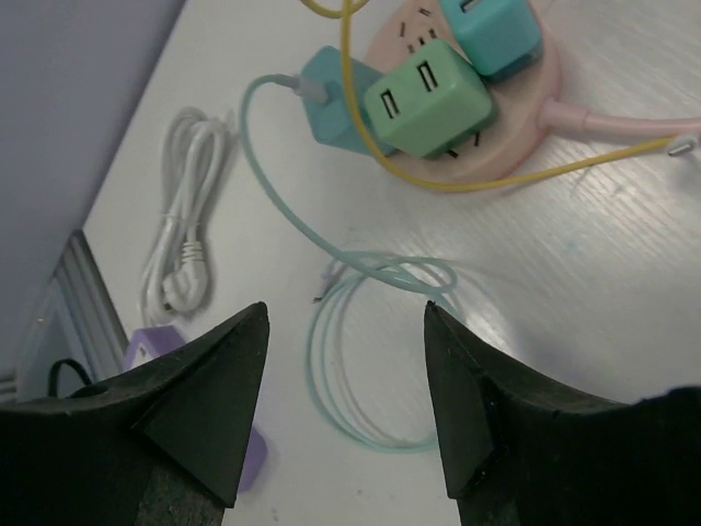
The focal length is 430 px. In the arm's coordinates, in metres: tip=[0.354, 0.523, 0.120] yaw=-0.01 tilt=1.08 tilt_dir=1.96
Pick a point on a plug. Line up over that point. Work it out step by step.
Plug: pixel (432, 103)
Spot straight below the gripper: (461, 307)
Offset right in the image: about 0.022 m, ignoring height (the point only appears left of the landing spot because of the viewpoint)
Offset up in the image: about 0.079 m
Image right, in the arm's axes = (cos(yaw), sin(yaw)) = (cos(-0.01), sin(-0.01)) = (1.000, -0.010)
Image up, in the arm's axes = (-sin(yaw), cos(yaw)) = (0.010, 1.000)
Move = offset right * image right + offset up * image up = 0.022 * (1.000, -0.010) + 0.079 * (0.010, 1.000) = (0.023, 0.079) m
Target = tip + move = (0.354, 0.523) + (0.023, 0.079) = (0.377, 0.602) m
Distance to move = sqrt(0.023^2 + 0.079^2) = 0.082 m
Lined up to begin with (within 0.02 m)? 0.082 >= 0.02, so no
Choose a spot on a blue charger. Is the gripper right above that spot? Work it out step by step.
Blue charger: pixel (330, 119)
Spot straight below the gripper: (461, 307)
Offset right in the image: about -0.029 m
Offset up in the image: about 0.085 m
Image right, in the arm's axes = (cos(yaw), sin(yaw)) = (cos(-0.01), sin(-0.01)) = (1.000, -0.010)
Image up, in the arm's axes = (-sin(yaw), cos(yaw)) = (0.010, 1.000)
Move = offset right * image right + offset up * image up = -0.029 * (1.000, -0.010) + 0.085 * (0.010, 1.000) = (-0.028, 0.085) m
Target = tip + move = (0.354, 0.523) + (-0.028, 0.085) = (0.326, 0.608) m
Distance to move = sqrt((-0.028)^2 + 0.085^2) = 0.089 m
Lined up (within 0.02 m)? 0.089 >= 0.02, so no
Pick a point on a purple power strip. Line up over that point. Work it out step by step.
Purple power strip: pixel (154, 342)
Spot straight below the gripper: (461, 307)
Offset right in the image: about -0.259 m
Offset up in the image: about -0.035 m
Image right, in the arm's axes = (cos(yaw), sin(yaw)) = (cos(-0.01), sin(-0.01)) = (1.000, -0.010)
Image up, in the arm's axes = (-sin(yaw), cos(yaw)) = (0.010, 1.000)
Move = offset right * image right + offset up * image up = -0.259 * (1.000, -0.010) + (-0.035) * (0.010, 1.000) = (-0.259, -0.032) m
Target = tip + move = (0.354, 0.523) + (-0.259, -0.032) = (0.095, 0.491) m
Distance to move = sqrt((-0.259)^2 + (-0.032)^2) = 0.261 m
Lined up to begin with (within 0.02 m)? 0.261 >= 0.02, so no
